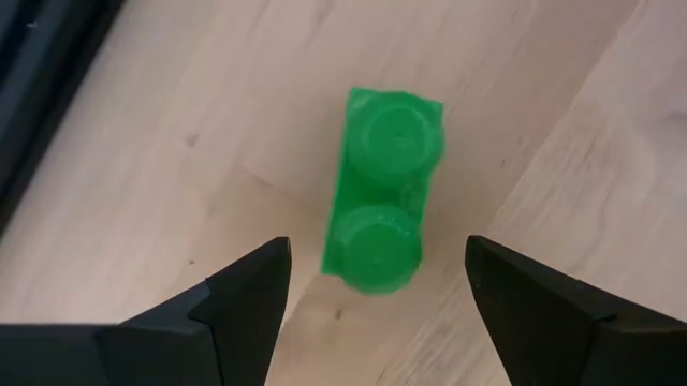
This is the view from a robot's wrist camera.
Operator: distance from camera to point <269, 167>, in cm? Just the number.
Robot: 12.5
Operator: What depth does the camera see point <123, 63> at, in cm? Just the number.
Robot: 12.0
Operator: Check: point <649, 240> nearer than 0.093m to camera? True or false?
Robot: false
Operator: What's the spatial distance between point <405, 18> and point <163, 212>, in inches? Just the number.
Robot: 4.3
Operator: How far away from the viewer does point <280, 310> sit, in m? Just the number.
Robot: 0.096
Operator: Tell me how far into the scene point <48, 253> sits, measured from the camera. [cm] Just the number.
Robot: 12.8
